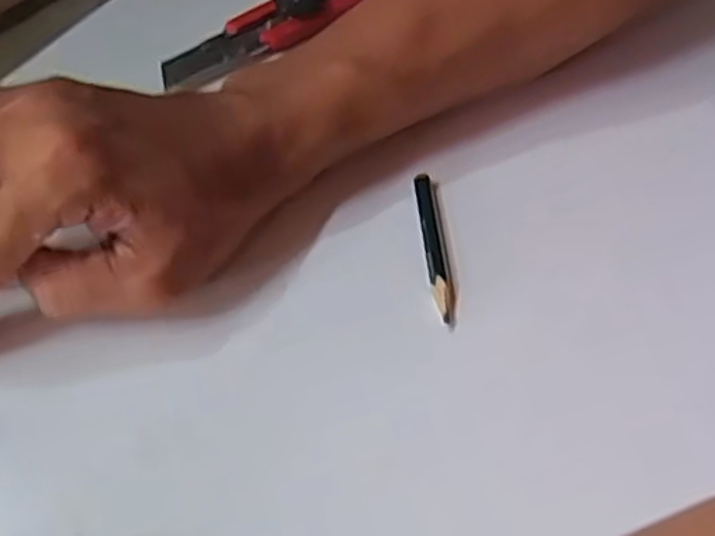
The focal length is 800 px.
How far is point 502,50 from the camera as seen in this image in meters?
0.353

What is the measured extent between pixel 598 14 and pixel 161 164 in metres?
0.218

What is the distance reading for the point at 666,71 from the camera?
0.419 meters

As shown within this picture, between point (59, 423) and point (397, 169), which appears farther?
point (397, 169)

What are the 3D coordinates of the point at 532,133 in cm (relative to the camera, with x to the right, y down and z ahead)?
(7.9, -6.1, 37.7)

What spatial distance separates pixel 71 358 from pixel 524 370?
16.9cm

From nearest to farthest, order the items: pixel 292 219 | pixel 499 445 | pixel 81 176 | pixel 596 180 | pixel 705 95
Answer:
pixel 81 176
pixel 499 445
pixel 292 219
pixel 596 180
pixel 705 95

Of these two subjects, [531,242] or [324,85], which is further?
[531,242]

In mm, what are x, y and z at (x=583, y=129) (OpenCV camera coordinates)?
(102, -63, 384)

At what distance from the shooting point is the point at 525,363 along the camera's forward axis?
317 millimetres

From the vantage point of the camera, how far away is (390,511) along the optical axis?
0.860 feet

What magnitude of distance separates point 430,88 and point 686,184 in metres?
0.130

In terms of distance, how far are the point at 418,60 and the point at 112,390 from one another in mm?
177

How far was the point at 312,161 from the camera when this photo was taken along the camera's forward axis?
31.6 centimetres

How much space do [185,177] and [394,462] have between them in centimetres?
12.2

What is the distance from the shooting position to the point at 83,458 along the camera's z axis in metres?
0.248

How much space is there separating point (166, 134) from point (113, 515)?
0.127m

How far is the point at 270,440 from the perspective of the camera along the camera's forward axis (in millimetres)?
270

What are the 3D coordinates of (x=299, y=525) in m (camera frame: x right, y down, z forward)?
(-0.018, 0.082, 0.250)

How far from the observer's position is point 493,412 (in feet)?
0.978

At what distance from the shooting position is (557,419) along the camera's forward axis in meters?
0.300

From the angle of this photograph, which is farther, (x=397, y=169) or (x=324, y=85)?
(x=397, y=169)

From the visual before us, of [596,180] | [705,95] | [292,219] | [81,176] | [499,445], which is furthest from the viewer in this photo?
[705,95]
